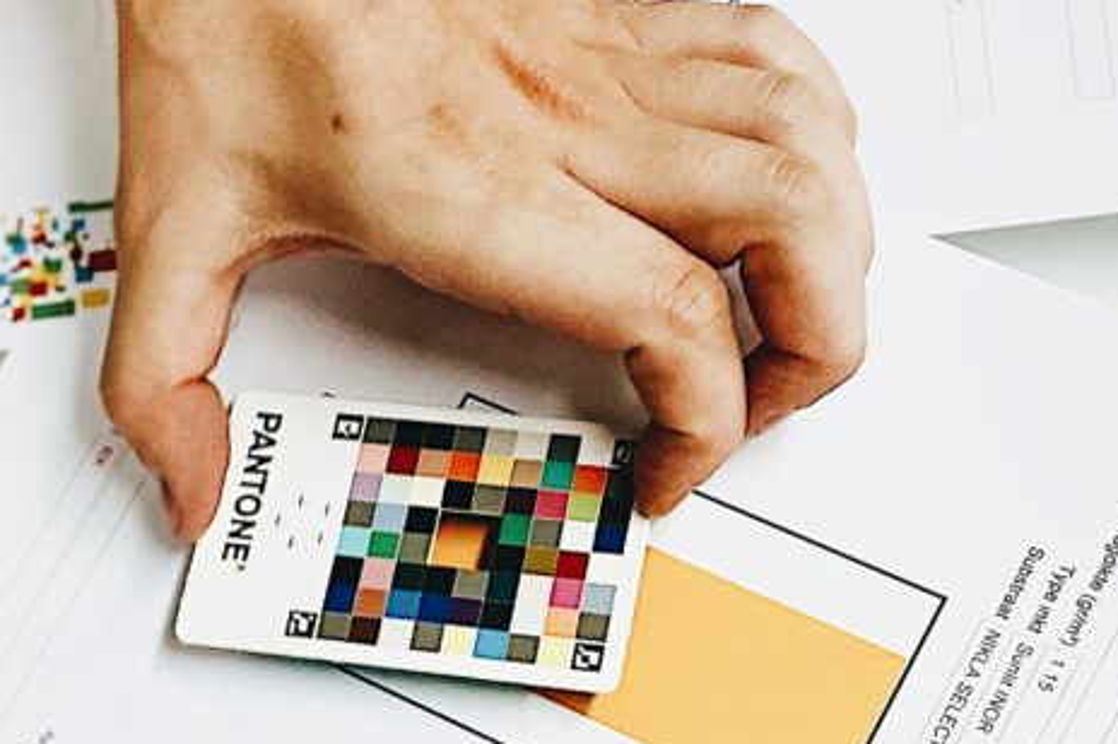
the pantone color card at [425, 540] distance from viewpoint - 669 millimeters.
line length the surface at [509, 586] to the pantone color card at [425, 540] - 19 millimeters.
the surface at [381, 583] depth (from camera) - 667 millimeters.
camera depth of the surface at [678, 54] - 673 millimeters.
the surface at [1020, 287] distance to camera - 674 millimeters.
